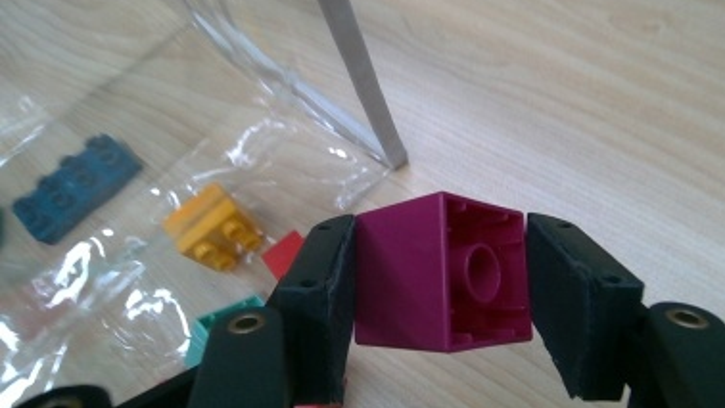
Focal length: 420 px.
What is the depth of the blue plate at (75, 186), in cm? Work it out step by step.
Physical span ≈ 3.4 cm
Edges: (58, 165), (95, 209)
Span in pixels = sqrt((95 - 58)^2 + (209 - 165)^2) = 57 px
Distance from the camera = focal length * physical span / span in pixels = 420 * 3.4 / 57 = 25.1 cm
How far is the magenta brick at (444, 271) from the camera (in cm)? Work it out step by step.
Physical span ≈ 3.3 cm
Edges: (444, 192), (444, 351)
Span in pixels = 351 - 192 = 159 px
Distance from the camera = focal length * physical span / span in pixels = 420 * 3.3 / 159 = 8.7 cm
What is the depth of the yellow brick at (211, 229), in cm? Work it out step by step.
Physical span ≈ 3.9 cm
Edges: (188, 201), (239, 264)
Span in pixels = sqrt((239 - 188)^2 + (264 - 201)^2) = 81 px
Distance from the camera = focal length * physical span / span in pixels = 420 * 3.9 / 81 = 20.2 cm
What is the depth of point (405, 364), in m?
0.183
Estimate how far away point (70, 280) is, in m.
0.221
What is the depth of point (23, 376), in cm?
20.3
